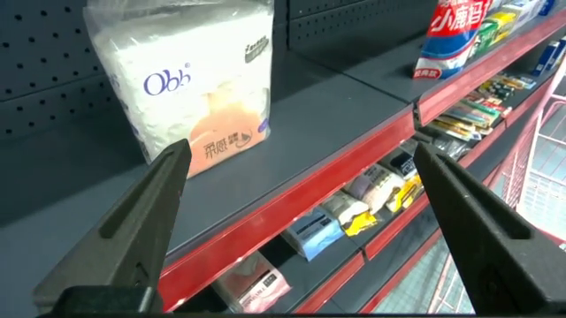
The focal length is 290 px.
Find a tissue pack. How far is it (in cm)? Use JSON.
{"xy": [190, 75], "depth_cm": 26.6}
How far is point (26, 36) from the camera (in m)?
0.379
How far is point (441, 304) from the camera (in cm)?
109.2
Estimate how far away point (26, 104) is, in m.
0.403
